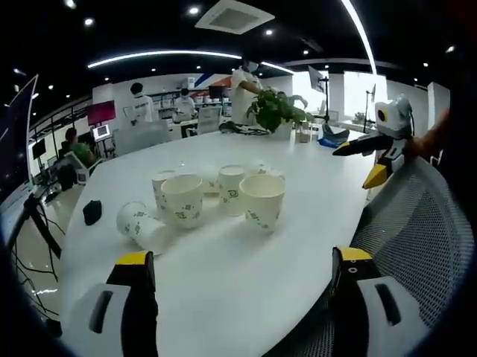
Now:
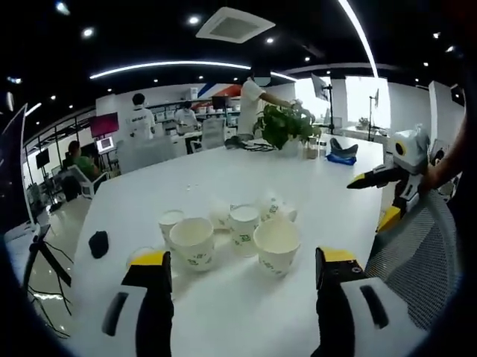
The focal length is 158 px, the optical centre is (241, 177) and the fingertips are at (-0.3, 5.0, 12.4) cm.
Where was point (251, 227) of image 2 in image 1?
[239, 182]
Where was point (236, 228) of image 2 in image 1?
[225, 185]
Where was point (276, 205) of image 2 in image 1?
[264, 169]
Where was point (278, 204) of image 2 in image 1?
[266, 169]
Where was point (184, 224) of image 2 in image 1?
[175, 179]
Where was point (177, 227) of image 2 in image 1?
[168, 181]
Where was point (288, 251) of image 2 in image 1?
[273, 196]
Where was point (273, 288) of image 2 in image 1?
[261, 244]
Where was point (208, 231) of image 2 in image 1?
[196, 183]
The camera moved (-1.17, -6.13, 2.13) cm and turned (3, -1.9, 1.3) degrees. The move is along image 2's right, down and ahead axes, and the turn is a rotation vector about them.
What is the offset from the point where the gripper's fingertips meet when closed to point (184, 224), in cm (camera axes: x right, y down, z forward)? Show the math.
In image 1: (175, 179)
Lens distortion: too large to triangulate
Estimated depth: about 25.4 cm
Right of the camera: about -10.0 cm
Down from the camera: about 8.2 cm
Offset = (right, down, depth) - fingertips = (-10.0, 8.2, 25.4) - (-0.3, 5.0, 12.4) = (-9.7, 3.2, 13.0) cm
Is that point where the fingertips would close? no
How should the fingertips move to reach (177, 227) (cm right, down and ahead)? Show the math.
In image 1: (168, 181)
Lens distortion: too large to triangulate
Estimated depth: about 24.6 cm
Right of the camera: about -11.0 cm
Down from the camera: about 8.5 cm
Offset = (right, down, depth) - fingertips = (-11.0, 8.5, 24.6) - (-0.3, 5.0, 12.4) = (-10.7, 3.5, 12.2) cm
Is that point where the fingertips would close? no
